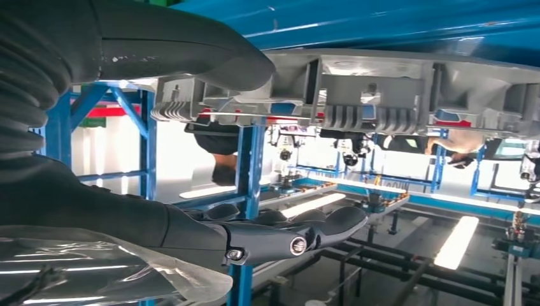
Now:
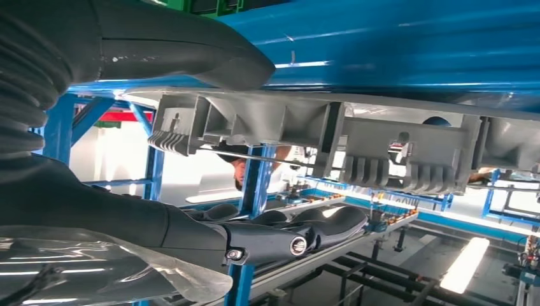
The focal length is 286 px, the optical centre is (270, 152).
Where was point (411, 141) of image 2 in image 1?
[379, 92]
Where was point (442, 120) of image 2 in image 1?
[403, 72]
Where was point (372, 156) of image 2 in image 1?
[347, 104]
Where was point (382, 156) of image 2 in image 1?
[356, 104]
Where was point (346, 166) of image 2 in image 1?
[327, 113]
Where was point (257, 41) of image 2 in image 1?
[243, 13]
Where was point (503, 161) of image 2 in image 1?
[456, 105]
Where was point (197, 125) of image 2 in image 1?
[197, 91]
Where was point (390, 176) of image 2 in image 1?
[364, 120]
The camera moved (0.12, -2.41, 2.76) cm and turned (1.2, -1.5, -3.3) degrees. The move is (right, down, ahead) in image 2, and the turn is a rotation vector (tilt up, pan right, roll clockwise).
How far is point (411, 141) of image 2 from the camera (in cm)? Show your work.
Match in image 1: (379, 92)
Lens distortion: small
Corrected for the turn = (379, 92) rotated by (-1.2, 1.5, 3.3) degrees = (390, 104)
Shift in y = 104 - 141 = -37 px
Pixels from centre = 104 - 152 = -48 px
Depth = (focal length * move down - pixels from centre * move ahead) / shift = (286 * (-2.41) - (-48) * 2.76) / (-37) = (-689.26 - (-132.48)) / (-37) = -556.78 / (-37) = 15.0 cm
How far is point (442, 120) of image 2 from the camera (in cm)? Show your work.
Match in image 1: (403, 72)
Lens distortion: small
Corrected for the turn = (403, 72) rotated by (-1.2, 1.5, 3.3) degrees = (416, 85)
Shift in y = 85 - 120 = -35 px
Pixels from centre = 85 - 152 = -67 px
Depth = (focal length * move down - pixels from centre * move ahead) / shift = (286 * (-2.41) - (-67) * 2.76) / (-35) = (-689.26 - (-184.92)) / (-35) = -504.34 / (-35) = 14.4 cm
